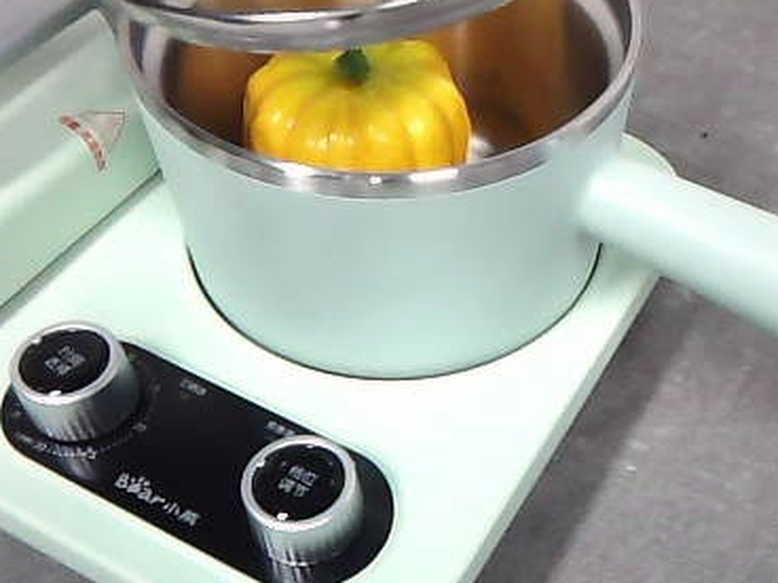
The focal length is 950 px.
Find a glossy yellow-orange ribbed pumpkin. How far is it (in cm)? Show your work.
Location: (360, 110)
Edges: (243, 115), (463, 103)
Apparent size = sqrt((463 - 243)^2 + (115 - 103)^2) = 220 px
Real size ≈ 7.7 cm
Distance = focal length * real size / apparent size = 950 * 7.7 / 220 = 33.2 cm
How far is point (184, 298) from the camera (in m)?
0.336
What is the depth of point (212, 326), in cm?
33.0
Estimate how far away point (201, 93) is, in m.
0.323
